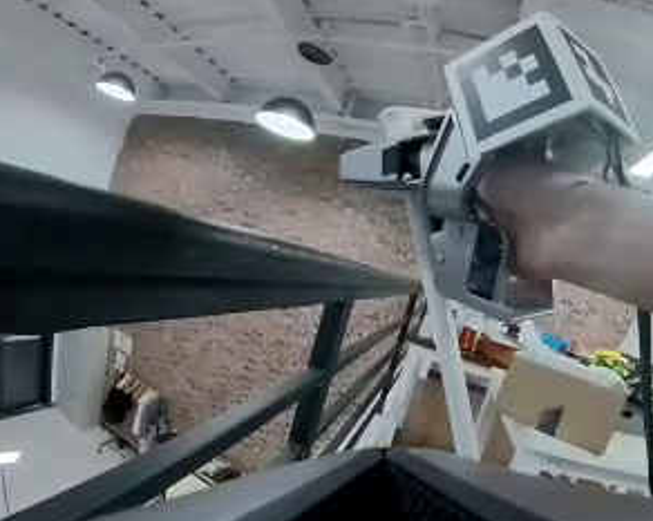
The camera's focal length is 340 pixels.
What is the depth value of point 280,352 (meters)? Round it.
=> 4.0
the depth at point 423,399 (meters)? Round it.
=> 2.7
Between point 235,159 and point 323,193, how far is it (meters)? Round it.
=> 1.4
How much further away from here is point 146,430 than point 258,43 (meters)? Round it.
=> 1.0
